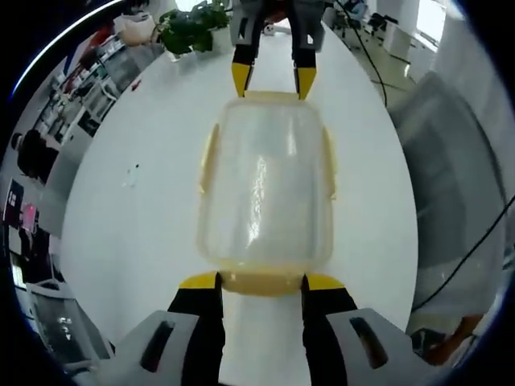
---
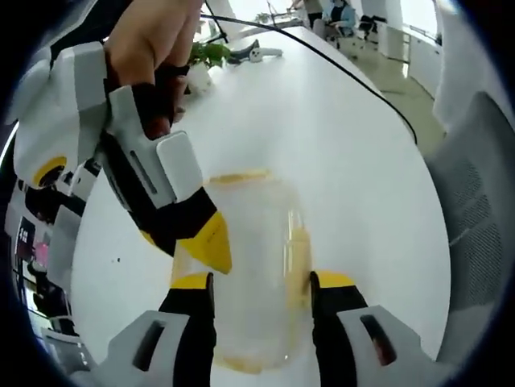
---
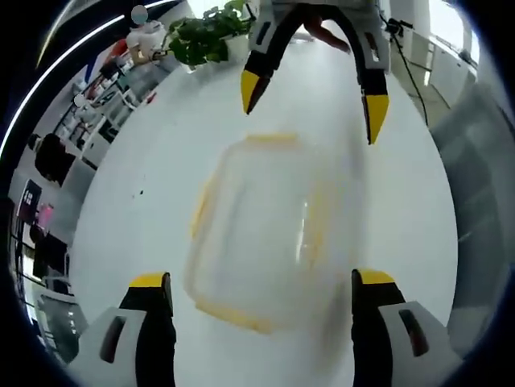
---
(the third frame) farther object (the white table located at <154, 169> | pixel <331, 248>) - the white table located at <154, 169>
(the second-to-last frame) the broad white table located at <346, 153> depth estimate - 0.23 meters
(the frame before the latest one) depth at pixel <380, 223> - 0.17 meters
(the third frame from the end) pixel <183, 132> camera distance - 0.35 meters
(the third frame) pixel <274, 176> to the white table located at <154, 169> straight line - 0.29 meters
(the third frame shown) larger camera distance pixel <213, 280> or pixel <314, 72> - pixel <314, 72>
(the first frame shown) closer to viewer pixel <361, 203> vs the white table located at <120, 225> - pixel <361, 203>
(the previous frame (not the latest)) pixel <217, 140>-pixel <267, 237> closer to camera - pixel <267, 237>
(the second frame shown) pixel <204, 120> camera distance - 0.39 meters
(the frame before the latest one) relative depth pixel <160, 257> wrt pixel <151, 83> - 0.18 meters
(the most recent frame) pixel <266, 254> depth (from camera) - 0.20 meters
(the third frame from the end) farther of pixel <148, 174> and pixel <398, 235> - pixel <148, 174>
